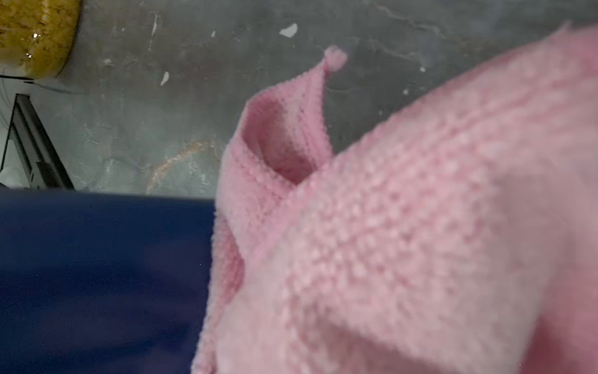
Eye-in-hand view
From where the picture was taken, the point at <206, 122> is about 0.21 meters away.
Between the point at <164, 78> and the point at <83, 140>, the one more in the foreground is the point at <164, 78>.
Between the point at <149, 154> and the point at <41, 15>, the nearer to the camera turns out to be the point at <149, 154>.
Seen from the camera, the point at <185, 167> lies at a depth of 0.22 meters.
